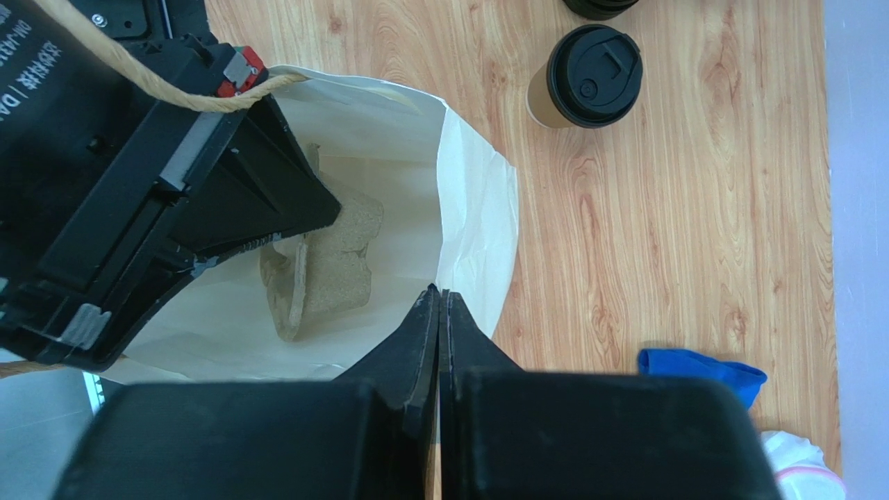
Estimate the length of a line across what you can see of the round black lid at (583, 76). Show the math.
Physical size: about 8.2 cm
Edges: (549, 76), (641, 76)
Size in pixels = 641 - 549 = 92 px
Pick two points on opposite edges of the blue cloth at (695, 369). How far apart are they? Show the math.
Physical size: about 15.2 cm
Edges: (640, 351), (759, 390)
Size in pixels = sqrt((759 - 640)^2 + (390 - 351)^2) = 125 px
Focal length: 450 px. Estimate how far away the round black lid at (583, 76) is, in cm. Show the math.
Distance = focal length * physical size / size in pixels = 450 * 8.2 / 92 = 40.1 cm
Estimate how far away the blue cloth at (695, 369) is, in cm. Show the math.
Distance = focal length * physical size / size in pixels = 450 * 15.2 / 125 = 54.7 cm
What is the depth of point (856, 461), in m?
0.601
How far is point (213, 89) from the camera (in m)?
0.126
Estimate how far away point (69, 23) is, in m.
0.103
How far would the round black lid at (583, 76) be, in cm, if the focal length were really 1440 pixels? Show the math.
Distance = focal length * physical size / size in pixels = 1440 * 8.2 / 92 = 128.3 cm
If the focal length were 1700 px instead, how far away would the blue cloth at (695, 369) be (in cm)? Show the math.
Distance = focal length * physical size / size in pixels = 1700 * 15.2 / 125 = 206.7 cm
